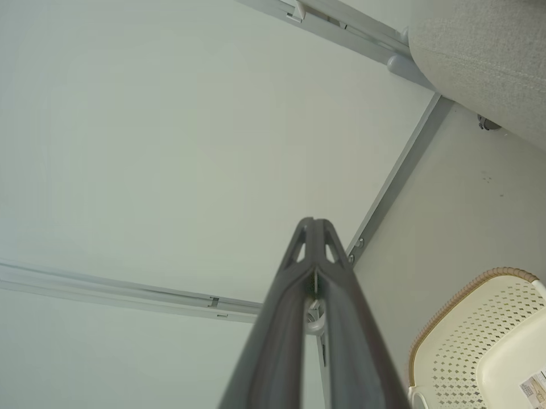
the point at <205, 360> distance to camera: 89.2 centimetres.
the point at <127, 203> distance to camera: 89.7 centimetres.
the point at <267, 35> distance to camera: 64.8 centimetres.
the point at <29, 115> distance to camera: 75.4 centimetres.
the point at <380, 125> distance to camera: 75.1 centimetres.
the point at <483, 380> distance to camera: 45.3 centimetres.
